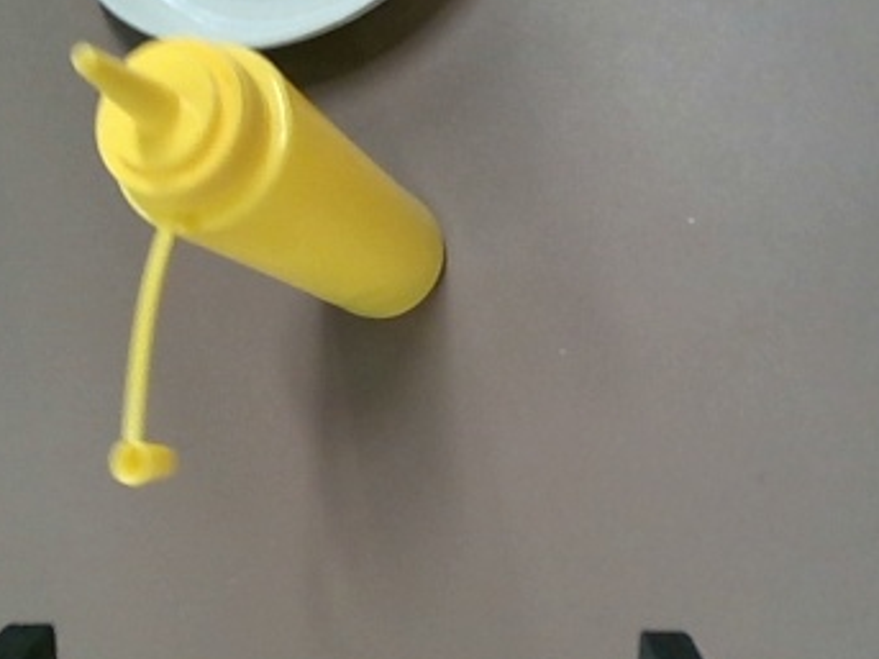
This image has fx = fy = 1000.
Prompt: Work out how far left or right the yellow squeeze bottle is from the claw.
Response: Left 1.3 inches.

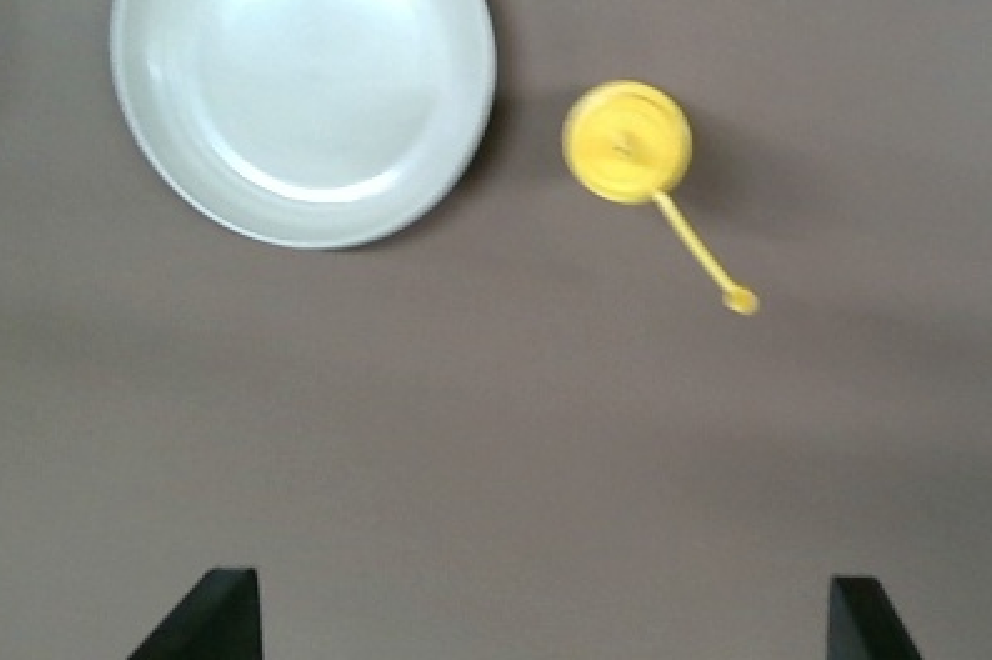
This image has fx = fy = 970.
Prompt: Work out how far left or right the plate seen at (303, 38) is from the claw.
Response: Left 6.0 inches.

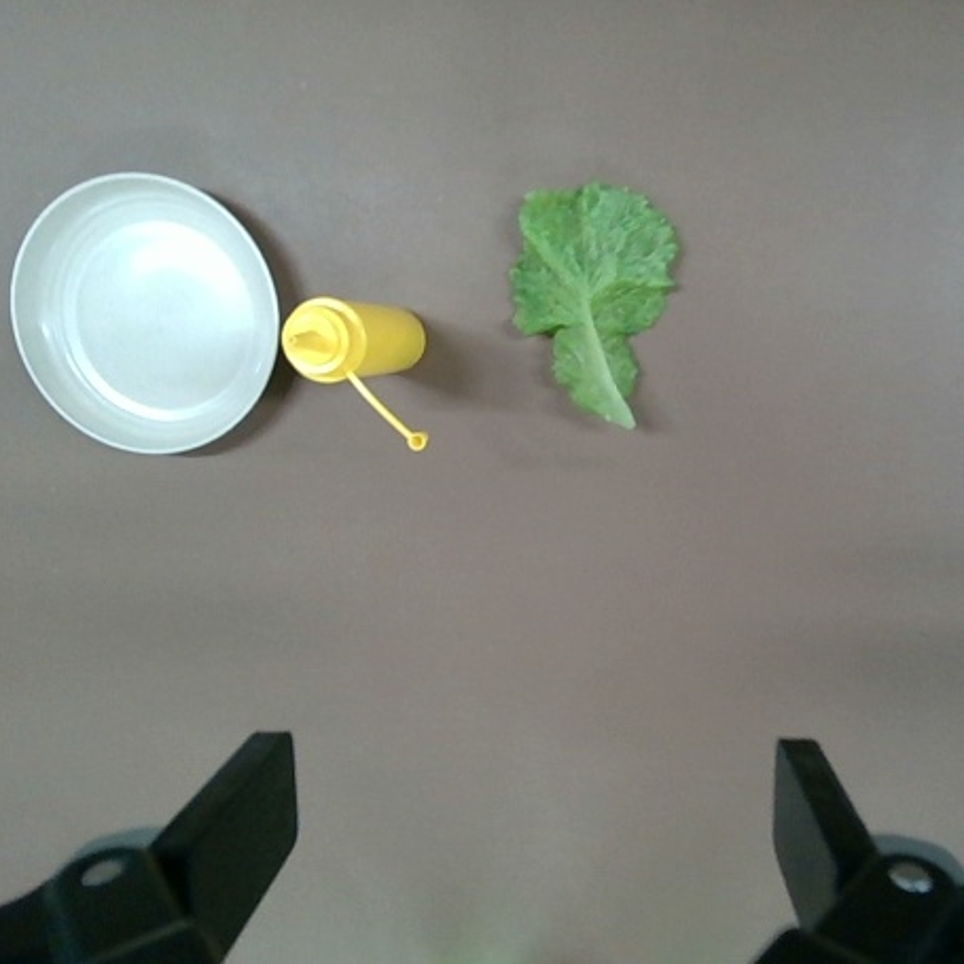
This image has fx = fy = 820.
Prompt: Work out how far left or right the leaf is from the claw.
Response: Right 0.5 inches.

